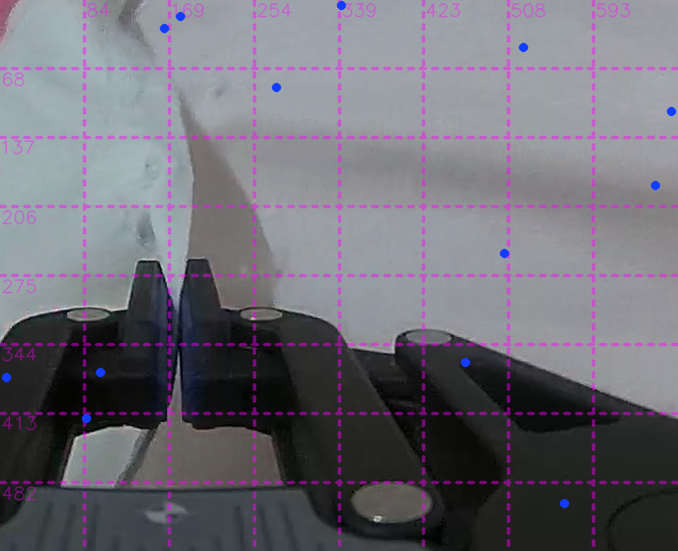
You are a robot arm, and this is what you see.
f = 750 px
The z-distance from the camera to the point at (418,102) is 0.177 m.
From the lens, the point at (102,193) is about 0.179 m away.
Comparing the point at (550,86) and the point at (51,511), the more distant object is the point at (550,86).
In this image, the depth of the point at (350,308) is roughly 0.164 m.
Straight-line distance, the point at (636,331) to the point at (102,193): 0.125 m.
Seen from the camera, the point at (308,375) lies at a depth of 0.086 m.
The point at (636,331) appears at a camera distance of 0.124 m.
